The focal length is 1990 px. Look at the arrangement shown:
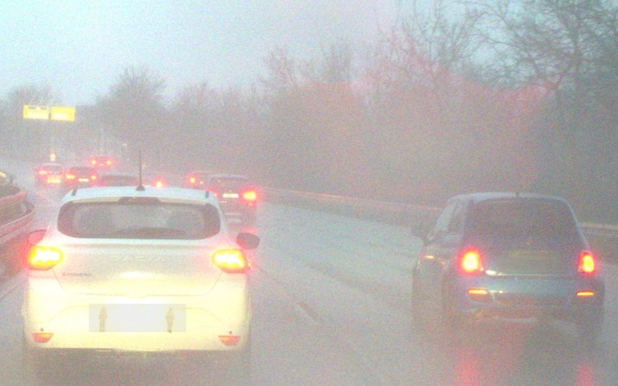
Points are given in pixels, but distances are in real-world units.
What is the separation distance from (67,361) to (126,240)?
0.92m

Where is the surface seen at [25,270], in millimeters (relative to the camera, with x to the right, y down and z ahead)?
(-1947, 527, 13570)

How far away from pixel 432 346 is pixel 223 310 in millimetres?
5809

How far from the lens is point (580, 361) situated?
1919 centimetres

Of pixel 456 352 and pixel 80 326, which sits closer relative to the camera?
pixel 80 326

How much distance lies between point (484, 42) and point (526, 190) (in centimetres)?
148

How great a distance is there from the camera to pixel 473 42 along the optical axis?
19285 millimetres

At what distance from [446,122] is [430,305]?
1766 mm

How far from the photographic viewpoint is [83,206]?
13779mm

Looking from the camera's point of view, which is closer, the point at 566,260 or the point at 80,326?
the point at 80,326

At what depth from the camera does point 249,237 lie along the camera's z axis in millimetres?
13772

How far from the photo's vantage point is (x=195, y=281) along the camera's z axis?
44.7 ft

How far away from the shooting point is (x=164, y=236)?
13.6 meters

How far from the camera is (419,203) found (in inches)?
760

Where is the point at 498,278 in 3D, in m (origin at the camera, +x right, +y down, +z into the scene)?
(1.83, 0.82, 19.26)

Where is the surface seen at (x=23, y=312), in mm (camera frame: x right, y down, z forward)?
(-1968, 820, 13656)

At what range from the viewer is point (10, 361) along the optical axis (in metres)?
13.5

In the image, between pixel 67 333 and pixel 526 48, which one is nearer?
pixel 67 333

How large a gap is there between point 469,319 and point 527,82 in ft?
7.62

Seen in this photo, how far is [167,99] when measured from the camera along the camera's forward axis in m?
13.6

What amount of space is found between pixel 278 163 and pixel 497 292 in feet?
19.7
